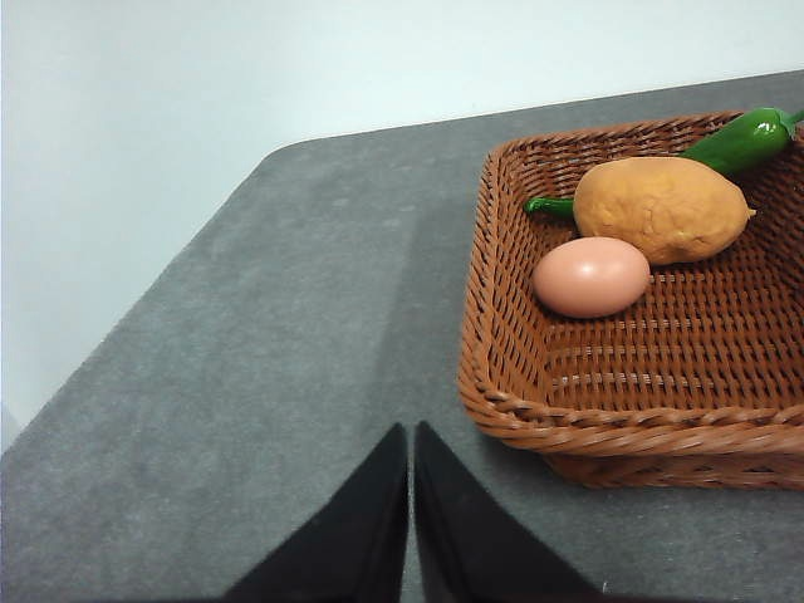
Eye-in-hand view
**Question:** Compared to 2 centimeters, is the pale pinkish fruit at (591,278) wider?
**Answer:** Yes

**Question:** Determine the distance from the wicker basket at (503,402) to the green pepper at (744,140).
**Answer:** That's roughly 25 centimeters.

